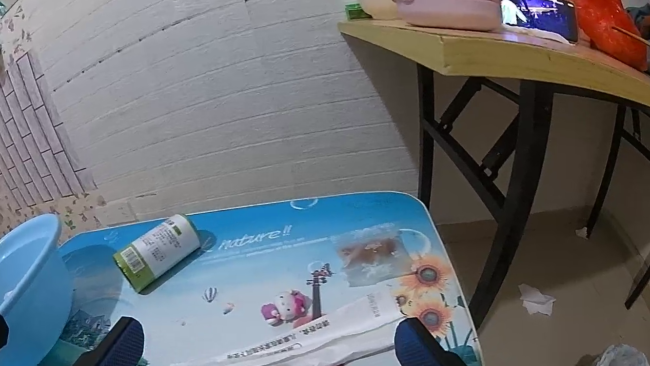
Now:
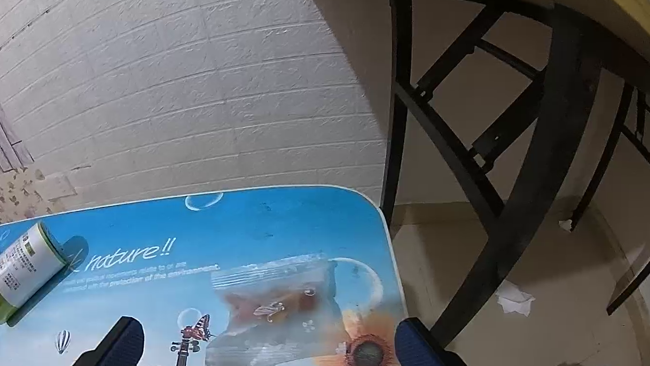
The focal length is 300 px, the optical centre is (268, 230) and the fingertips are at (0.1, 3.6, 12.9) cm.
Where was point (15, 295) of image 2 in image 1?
[159, 266]
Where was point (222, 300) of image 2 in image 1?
[338, 253]
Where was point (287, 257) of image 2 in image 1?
[375, 225]
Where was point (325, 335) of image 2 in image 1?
[402, 266]
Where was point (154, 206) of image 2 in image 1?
[266, 208]
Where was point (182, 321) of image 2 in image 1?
[311, 268]
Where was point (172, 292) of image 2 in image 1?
[300, 253]
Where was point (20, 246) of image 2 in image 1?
[167, 228]
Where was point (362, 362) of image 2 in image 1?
[425, 278]
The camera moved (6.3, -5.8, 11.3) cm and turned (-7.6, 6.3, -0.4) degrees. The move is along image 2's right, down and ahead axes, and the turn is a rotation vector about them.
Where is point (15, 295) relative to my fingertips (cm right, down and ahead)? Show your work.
Same point in image 1: (159, 266)
Lens distortion: too large to triangulate
Estimated depth: about 17.7 cm
Right of the camera: about -21.0 cm
Down from the camera: about 5.4 cm
Offset = (right, down, depth) - fingertips = (-21.0, 5.4, 17.7) - (0.1, 3.6, 12.9) = (-21.1, 1.8, 4.8) cm
Between the fingers? no
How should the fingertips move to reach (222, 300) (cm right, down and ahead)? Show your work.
Same point in image 1: (338, 253)
Lens distortion: small
With the camera's turn undone = (338, 253) rotated by (7.6, -6.3, 0.4) degrees = (304, 213)
Shift in y = 213 - 300 = -87 px
Pixels from centre = 213 - 230 = -17 px
Depth = (focal length * move down - pixels from centre * move ahead) / shift = (300 * (-5.8) - (-17) * 11.3) / (-87) = (-1740 - (-192.1)) / (-87) = -1547.9 / (-87) = 17.8 cm
Right of the camera: about -2.9 cm
Down from the camera: about 4.3 cm
Offset = (right, down, depth) - fingertips = (-2.9, 4.3, 17.8) - (0.1, 3.6, 12.9) = (-3.0, 0.7, 4.9) cm
Between the fingers? no
